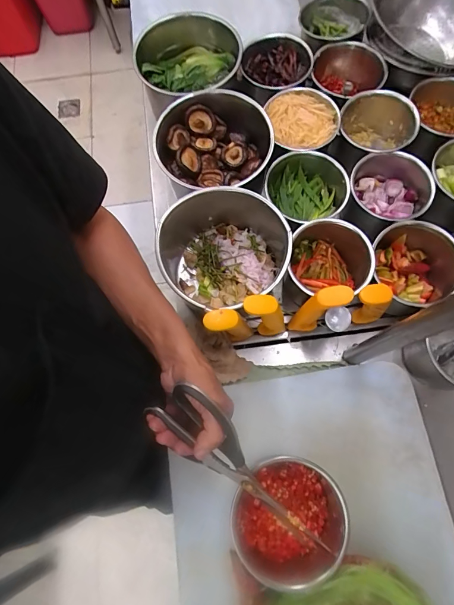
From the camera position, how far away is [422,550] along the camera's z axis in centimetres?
43.3

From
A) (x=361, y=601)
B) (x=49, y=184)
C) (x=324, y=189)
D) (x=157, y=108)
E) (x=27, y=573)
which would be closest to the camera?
(x=49, y=184)

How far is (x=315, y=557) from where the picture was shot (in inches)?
16.14

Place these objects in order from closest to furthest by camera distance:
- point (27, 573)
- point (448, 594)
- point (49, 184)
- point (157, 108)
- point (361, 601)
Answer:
point (49, 184), point (361, 601), point (448, 594), point (157, 108), point (27, 573)

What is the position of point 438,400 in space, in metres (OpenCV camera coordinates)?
(0.307, 0.143, 0.511)

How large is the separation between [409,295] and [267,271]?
0.214 m

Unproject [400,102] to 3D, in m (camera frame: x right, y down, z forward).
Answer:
(0.271, -0.313, 0.549)

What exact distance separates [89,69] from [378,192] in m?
1.886

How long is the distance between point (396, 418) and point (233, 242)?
1.136 feet

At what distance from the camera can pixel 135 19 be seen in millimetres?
759

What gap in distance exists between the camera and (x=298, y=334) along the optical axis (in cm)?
54.0

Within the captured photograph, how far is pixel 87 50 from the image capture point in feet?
6.064

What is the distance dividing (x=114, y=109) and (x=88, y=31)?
44.5 cm

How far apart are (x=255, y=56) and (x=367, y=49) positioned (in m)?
0.195

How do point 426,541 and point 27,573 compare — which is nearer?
point 426,541

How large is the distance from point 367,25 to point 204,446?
29.23 inches

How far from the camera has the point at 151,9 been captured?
743mm

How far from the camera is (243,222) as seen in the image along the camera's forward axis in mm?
565

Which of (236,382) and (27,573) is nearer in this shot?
(236,382)

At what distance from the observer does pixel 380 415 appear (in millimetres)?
478

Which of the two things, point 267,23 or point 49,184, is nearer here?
point 49,184

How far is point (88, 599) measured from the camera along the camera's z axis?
1153 mm

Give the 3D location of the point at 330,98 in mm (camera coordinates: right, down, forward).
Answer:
(169, -334, 575)
